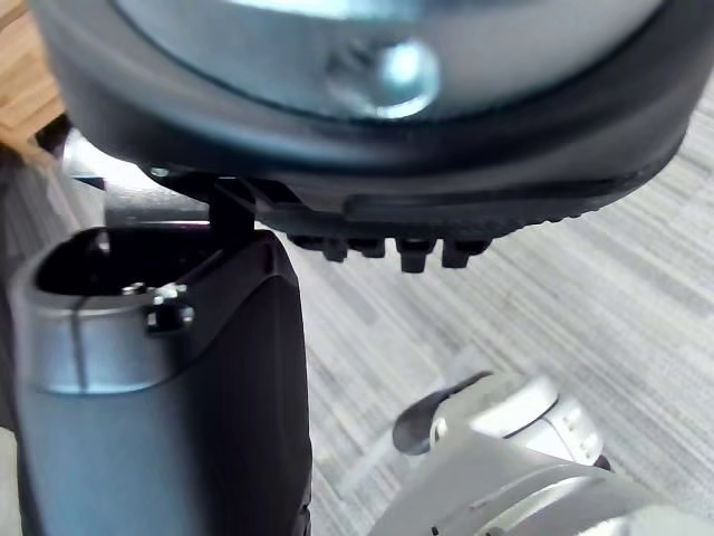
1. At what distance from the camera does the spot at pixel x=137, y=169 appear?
Approximately 0.061 meters.
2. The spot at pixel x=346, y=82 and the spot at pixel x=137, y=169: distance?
Approximately 0.042 meters.
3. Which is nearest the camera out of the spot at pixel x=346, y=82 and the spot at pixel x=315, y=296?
The spot at pixel x=346, y=82.
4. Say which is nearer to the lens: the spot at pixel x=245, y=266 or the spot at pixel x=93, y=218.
The spot at pixel x=245, y=266.
